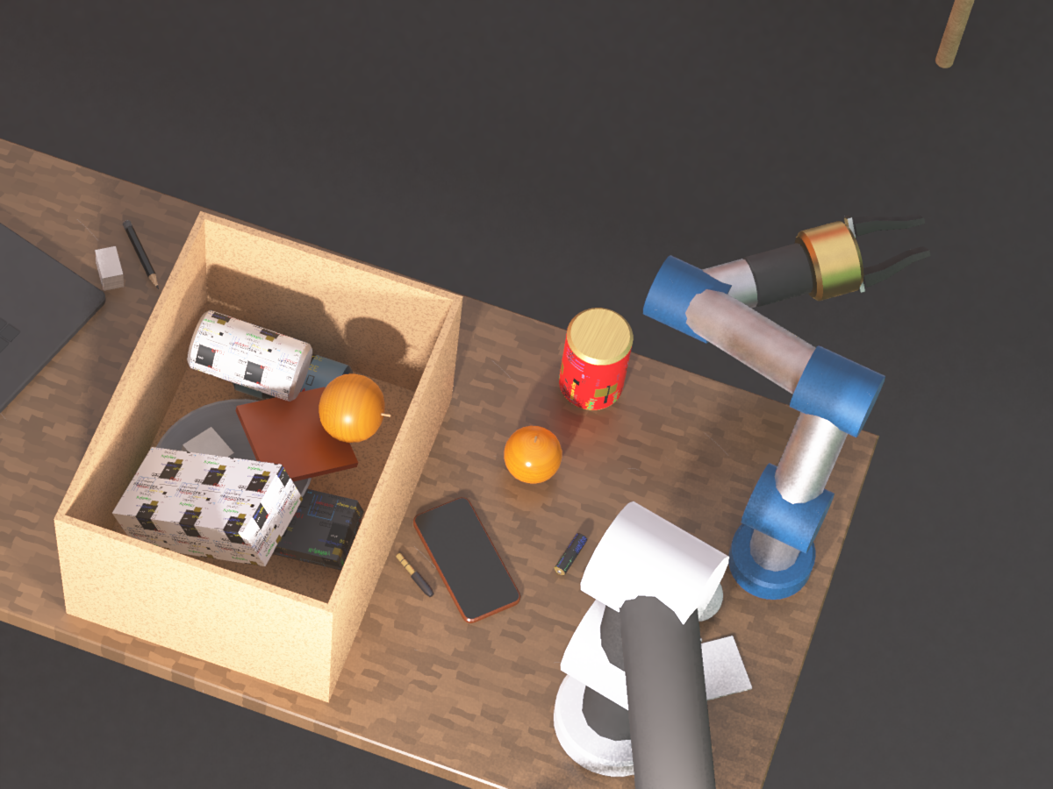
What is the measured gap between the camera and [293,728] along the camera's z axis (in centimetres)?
398.9

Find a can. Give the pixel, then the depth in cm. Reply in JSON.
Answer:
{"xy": [595, 358], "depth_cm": 326.3}

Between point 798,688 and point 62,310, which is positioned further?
point 798,688

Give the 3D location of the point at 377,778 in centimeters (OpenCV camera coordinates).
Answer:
(-19.9, 51.4, 396.3)

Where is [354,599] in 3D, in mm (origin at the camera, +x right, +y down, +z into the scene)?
(-179, 214, 3093)

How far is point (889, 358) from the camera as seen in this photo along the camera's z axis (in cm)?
435.5

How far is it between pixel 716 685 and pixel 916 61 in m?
1.711

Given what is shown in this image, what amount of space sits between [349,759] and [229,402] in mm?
882

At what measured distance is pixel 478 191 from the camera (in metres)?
4.446

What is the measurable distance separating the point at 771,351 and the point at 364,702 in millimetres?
572

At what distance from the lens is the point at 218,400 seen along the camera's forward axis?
3.323 meters

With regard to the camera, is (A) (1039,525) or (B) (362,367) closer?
(B) (362,367)

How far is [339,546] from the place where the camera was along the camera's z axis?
3.187 m

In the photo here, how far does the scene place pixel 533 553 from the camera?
128.38 inches

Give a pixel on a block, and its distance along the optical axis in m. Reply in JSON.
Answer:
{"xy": [109, 268], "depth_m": 3.370}

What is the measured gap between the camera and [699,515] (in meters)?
3.301

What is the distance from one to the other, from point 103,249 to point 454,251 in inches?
42.40

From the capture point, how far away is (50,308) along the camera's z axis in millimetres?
3356

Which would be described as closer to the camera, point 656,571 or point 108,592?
point 656,571
